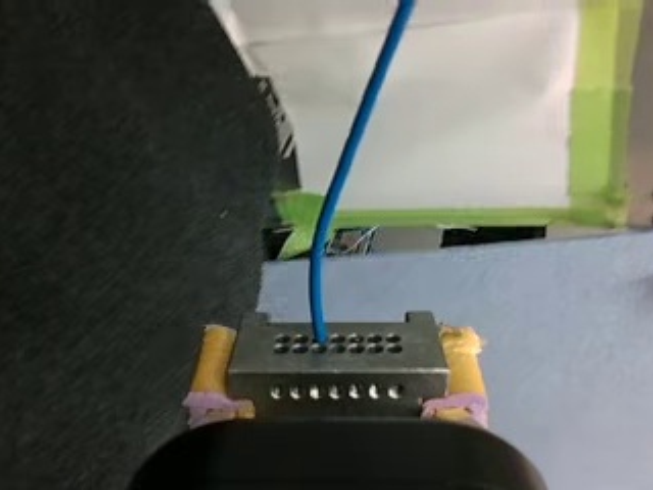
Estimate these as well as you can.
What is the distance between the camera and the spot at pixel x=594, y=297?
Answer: From the lens, the spot at pixel x=594, y=297 is about 0.598m away.
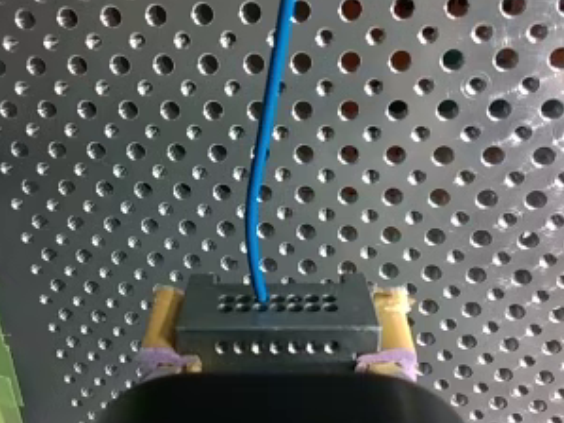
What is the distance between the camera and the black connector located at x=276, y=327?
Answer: From the lens, the black connector located at x=276, y=327 is about 0.113m away.
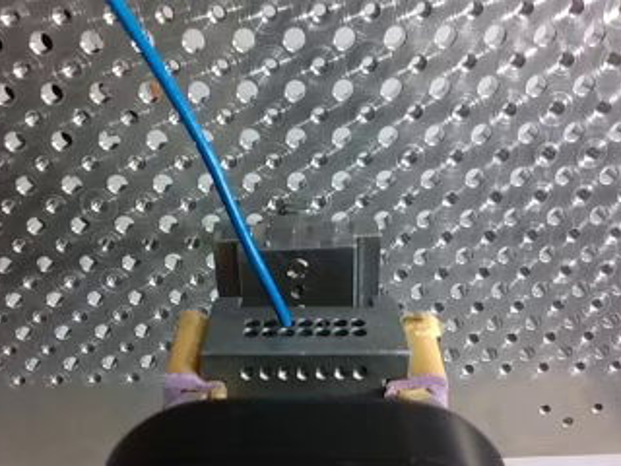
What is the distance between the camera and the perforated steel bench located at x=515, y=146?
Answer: From the lens, the perforated steel bench located at x=515, y=146 is about 0.247m away.
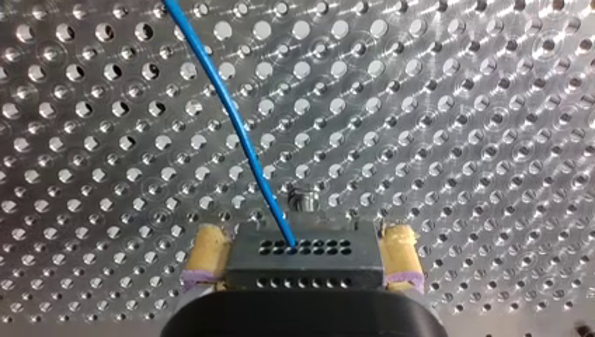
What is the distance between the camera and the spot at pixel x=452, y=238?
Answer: From the lens, the spot at pixel x=452, y=238 is about 0.264m away.
